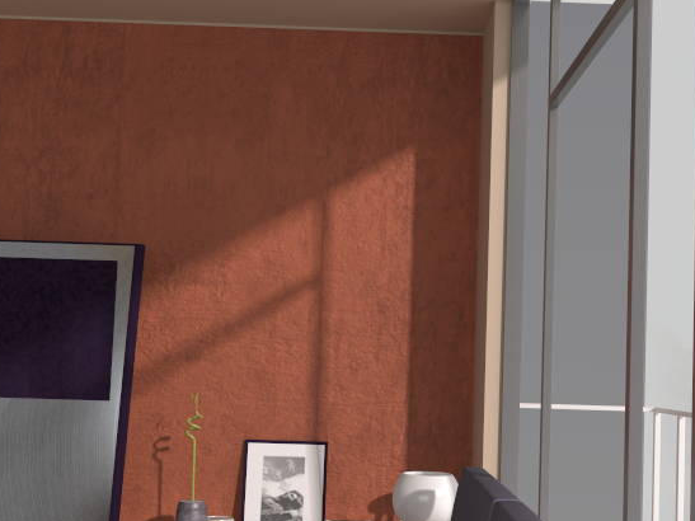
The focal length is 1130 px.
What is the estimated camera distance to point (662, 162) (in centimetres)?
2338

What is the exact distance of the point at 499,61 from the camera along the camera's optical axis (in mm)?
5836

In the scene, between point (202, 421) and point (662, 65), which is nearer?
point (202, 421)

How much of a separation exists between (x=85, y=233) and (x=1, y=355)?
87 centimetres

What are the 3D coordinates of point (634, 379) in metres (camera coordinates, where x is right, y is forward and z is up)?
(0.77, 2.99, -0.32)

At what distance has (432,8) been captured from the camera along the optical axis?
6044 millimetres

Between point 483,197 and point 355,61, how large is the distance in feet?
3.60

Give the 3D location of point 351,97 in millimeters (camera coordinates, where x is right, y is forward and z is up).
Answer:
(23, 6422, 921)

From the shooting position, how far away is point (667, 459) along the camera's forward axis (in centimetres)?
2267

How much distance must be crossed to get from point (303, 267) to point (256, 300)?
0.32 metres

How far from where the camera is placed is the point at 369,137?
6.40m

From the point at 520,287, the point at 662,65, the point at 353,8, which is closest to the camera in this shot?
the point at 520,287

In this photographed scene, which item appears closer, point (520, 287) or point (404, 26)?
point (520, 287)

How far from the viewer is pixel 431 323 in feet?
20.6

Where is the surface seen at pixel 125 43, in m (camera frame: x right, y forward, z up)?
(-1.25, 6.47, 1.22)

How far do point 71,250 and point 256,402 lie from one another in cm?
129

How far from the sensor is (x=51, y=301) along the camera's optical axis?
5.93m

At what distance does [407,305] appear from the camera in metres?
6.31

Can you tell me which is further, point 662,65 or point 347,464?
point 662,65

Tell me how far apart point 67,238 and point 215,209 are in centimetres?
84

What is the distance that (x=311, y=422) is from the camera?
20.5 feet

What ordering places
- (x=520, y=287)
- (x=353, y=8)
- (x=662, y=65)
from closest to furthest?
1. (x=520, y=287)
2. (x=353, y=8)
3. (x=662, y=65)

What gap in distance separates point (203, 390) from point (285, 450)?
1.85ft
